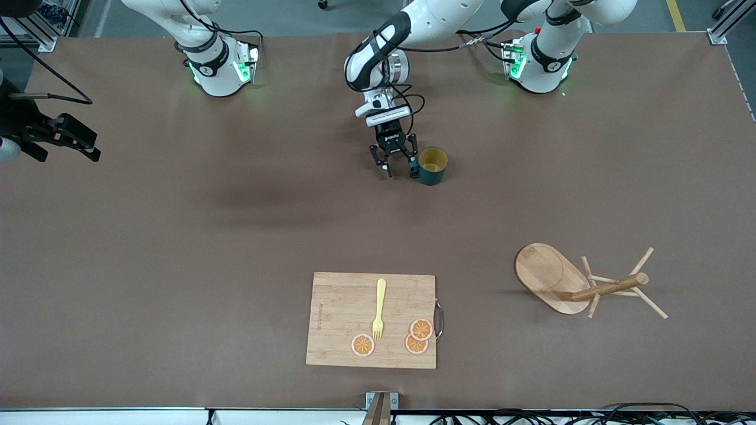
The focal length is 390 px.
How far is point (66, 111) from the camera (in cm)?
127.7
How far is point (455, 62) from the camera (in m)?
1.33
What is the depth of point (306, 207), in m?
1.15
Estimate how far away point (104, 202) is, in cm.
116.2
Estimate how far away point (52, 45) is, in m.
1.37
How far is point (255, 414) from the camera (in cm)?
96.6
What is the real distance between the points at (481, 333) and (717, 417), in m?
0.58
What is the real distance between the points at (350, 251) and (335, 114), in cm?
46.2
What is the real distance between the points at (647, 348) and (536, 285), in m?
0.31
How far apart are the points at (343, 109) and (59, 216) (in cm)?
90.3
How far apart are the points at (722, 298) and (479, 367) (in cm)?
67.3
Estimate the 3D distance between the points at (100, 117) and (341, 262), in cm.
94.1
